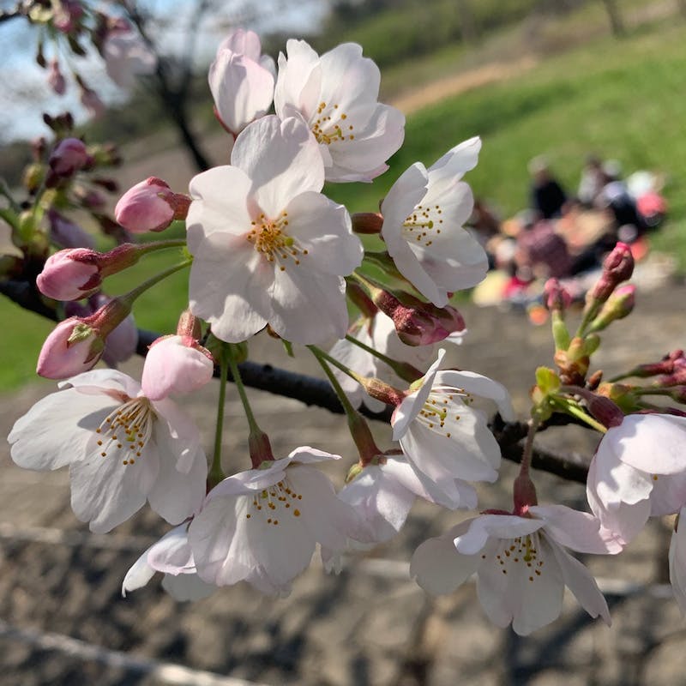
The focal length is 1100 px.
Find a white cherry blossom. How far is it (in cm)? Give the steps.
Position in the image: (271, 239)
Edge pixels: (262, 117), (283, 337)
Size in pixels = √((283 − 262)² + (337 − 117)²) = 221 px
True size ≈ 3.2 cm
Distance from the camera = focal length × true size ÷ size in pixels = 1100 × 3.2 ÷ 221 = 15.9 cm
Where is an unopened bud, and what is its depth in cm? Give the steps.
Position in the image: (82, 270)
Edge pixels: (37, 285), (140, 251)
Size in pixels = √((140 − 37)² + (285 − 251)²) = 108 px
True size ≈ 1.6 cm
Distance from the camera = focal length × true size ÷ size in pixels = 1100 × 1.6 ÷ 108 = 16.3 cm
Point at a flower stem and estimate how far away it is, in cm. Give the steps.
Position in the image: (219, 423)
Edge pixels: (211, 488), (225, 344)
Size in pixels = √((225 − 211)² + (488 − 344)²) = 145 px
True size ≈ 2.4 cm
Distance from the camera = focal length × true size ÷ size in pixels = 1100 × 2.4 ÷ 145 = 18.2 cm
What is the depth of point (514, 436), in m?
0.19
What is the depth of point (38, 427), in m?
0.18
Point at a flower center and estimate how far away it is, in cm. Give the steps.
Position in the image: (127, 430)
Edge pixels: (106, 456), (147, 400)
Size in pixels = √((147 − 106)² + (456 − 400)²) = 69 px
True size ≈ 1.1 cm
Distance from the camera = focal length × true size ÷ size in pixels = 1100 × 1.1 ÷ 69 = 17.5 cm
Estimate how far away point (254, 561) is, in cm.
17.7
